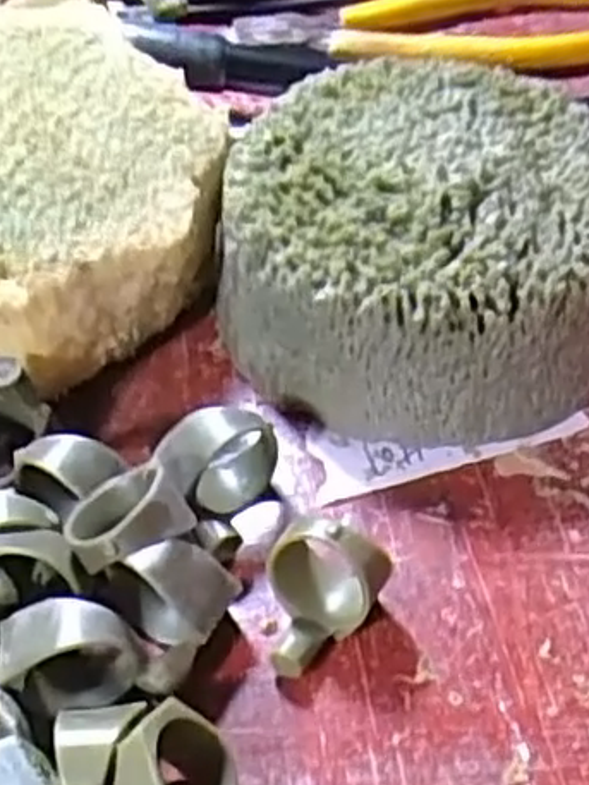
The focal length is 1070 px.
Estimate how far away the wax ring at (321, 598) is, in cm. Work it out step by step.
Opposite edges: (299, 519), (299, 677)
Real size ≈ 3.4 cm
Size in the image = 677 - 519 = 158 px
Distance from the camera = focal length × real size / size in the image = 1070 × 3.4 / 158 = 23.0 cm
